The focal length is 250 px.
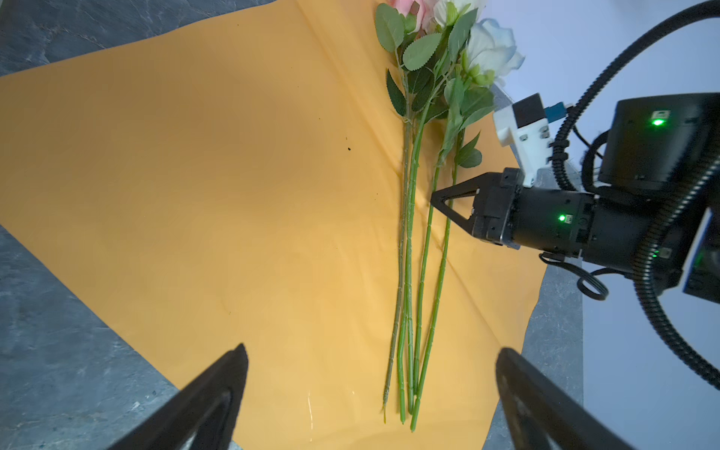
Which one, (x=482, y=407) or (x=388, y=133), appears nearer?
(x=388, y=133)

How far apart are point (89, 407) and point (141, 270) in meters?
0.08

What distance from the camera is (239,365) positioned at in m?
0.09

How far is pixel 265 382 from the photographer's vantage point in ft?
0.71

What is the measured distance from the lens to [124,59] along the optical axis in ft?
0.62

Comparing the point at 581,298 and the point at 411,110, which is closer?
the point at 411,110

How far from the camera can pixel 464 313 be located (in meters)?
0.36

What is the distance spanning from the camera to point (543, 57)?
445 mm

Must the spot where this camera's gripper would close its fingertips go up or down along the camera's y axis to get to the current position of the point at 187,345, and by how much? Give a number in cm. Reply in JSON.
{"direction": "down", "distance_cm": 3.7}

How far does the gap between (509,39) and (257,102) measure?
281 mm

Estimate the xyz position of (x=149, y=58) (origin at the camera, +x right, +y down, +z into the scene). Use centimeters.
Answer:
(-16.7, -11.8, 19.7)

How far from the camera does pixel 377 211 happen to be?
0.30 metres

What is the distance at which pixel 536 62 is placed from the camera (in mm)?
455

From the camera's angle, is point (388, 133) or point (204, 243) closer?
point (204, 243)

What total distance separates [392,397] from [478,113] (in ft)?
1.07

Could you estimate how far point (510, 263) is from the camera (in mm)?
444

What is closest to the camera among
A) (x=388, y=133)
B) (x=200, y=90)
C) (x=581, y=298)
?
(x=200, y=90)

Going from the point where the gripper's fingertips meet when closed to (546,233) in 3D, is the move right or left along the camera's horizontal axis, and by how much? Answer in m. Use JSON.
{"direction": "right", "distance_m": 0.165}

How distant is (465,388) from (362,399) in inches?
6.68

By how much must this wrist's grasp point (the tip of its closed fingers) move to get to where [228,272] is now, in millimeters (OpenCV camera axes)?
(-111, -11, 116)

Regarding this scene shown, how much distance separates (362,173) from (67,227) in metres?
0.24

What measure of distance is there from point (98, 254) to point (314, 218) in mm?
156

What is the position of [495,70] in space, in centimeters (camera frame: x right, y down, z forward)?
(15.2, -16.2, 29.2)

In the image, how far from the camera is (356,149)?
29.2 cm

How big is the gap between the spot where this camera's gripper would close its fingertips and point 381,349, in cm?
20.5

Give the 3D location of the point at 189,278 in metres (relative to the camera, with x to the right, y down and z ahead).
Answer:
(-0.135, 0.041, 0.195)

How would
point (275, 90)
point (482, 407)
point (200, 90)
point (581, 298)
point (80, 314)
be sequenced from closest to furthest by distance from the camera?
point (80, 314) → point (200, 90) → point (275, 90) → point (482, 407) → point (581, 298)
